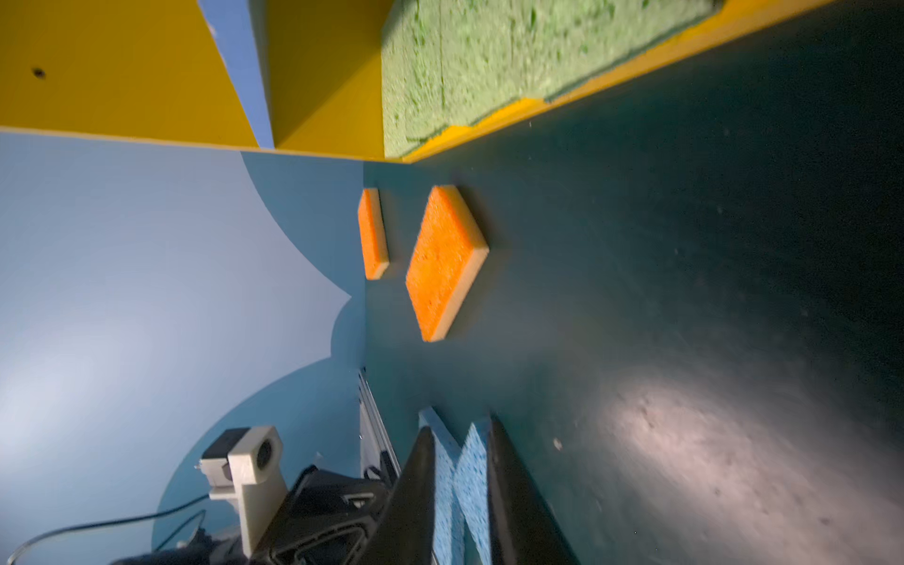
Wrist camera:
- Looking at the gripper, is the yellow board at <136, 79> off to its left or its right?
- Going by the photo, left.
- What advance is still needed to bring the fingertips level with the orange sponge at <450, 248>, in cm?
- 15.2 cm forward.
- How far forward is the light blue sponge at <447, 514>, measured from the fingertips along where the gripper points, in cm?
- 9.6 cm forward.
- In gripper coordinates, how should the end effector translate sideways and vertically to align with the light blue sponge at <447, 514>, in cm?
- Go 0.4 cm left and 22.9 cm down.
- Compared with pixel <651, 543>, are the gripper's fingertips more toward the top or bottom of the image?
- The gripper's fingertips are nearer the top of the image than pixel <651, 543>.
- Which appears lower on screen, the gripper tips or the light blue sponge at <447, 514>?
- The light blue sponge at <447, 514> is lower in the photo.
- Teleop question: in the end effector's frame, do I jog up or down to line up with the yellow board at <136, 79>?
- Go up.
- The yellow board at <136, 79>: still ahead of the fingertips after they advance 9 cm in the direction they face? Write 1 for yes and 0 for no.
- 1
